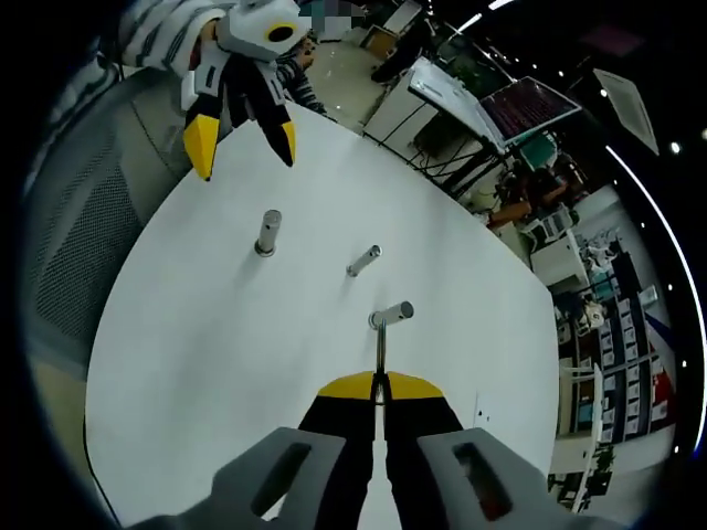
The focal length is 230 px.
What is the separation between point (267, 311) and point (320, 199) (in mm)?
185

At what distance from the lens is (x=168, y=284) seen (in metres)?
0.186

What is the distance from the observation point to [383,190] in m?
0.419

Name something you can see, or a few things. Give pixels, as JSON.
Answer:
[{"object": "cotter pin", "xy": [380, 351]}]

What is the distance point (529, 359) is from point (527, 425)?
0.191 m

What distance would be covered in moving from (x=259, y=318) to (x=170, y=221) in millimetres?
169

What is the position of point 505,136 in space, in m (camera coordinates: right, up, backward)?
(0.313, 0.306, -0.402)

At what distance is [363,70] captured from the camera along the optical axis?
2766 mm

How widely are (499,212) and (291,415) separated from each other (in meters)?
2.109

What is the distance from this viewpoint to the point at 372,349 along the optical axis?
0.942 ft

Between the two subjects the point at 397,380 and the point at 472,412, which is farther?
the point at 472,412

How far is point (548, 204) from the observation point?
1.719 metres

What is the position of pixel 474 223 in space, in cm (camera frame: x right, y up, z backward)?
(28.1, 12.3, -56.6)

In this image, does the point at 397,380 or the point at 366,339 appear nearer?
the point at 397,380

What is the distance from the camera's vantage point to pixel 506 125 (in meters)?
0.413

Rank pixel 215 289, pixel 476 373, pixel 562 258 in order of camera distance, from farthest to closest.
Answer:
pixel 562 258 > pixel 476 373 > pixel 215 289

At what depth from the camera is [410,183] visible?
47.5 cm

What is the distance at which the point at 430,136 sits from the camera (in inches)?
88.42
